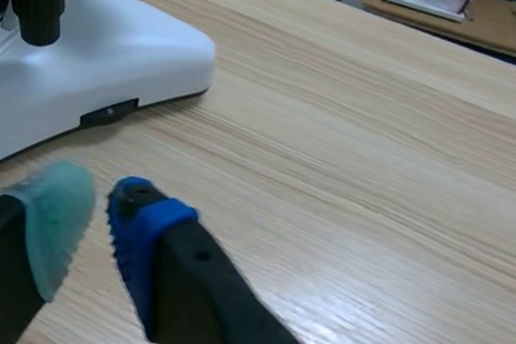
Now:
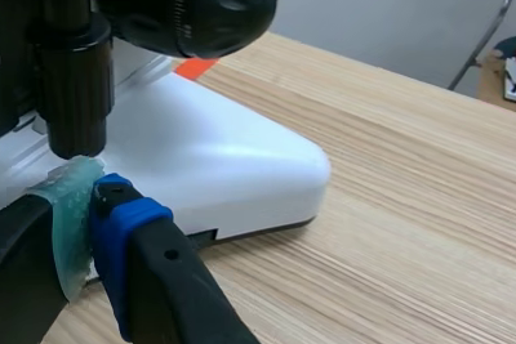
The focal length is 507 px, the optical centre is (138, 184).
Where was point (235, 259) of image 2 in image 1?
[151, 121]
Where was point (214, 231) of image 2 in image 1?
[136, 100]
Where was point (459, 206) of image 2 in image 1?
[310, 79]
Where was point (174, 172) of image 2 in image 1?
[105, 57]
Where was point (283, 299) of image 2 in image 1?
[185, 146]
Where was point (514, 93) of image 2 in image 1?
out of view
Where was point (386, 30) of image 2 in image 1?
out of view
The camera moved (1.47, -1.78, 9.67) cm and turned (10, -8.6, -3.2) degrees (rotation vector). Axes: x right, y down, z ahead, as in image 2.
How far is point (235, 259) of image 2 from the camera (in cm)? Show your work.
Same point in image 1: (151, 121)
Lens distortion: small
Without the rotation = (151, 121) rotated by (-10, 8.6, 3.2) degrees = (229, 213)
Shift in y = 213 - 259 = -46 px
Pixels from centre = 213 - 184 = 29 px
Depth = (focal length · move down - pixels from centre · move ahead) / shift = (507 · (-1.78) - 29 · 9.67) / (-46) = (-902.46 - 280.43) / (-46) = -1182.89 / (-46) = 25.7 cm
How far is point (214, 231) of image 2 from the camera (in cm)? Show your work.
Same point in image 1: (136, 100)
Lens distortion: small
Without the rotation = (136, 100) rotated by (-10, 8.6, 3.2) degrees = (215, 191)
Shift in y = 191 - 231 = -40 px
Pixels from centre = 191 - 184 = 7 px
Depth = (focal length · move down - pixels from centre · move ahead) / shift = (507 · (-1.78) - 7 · 9.67) / (-40) = (-902.46 - 67.69) / (-40) = -970.15 / (-40) = 24.3 cm
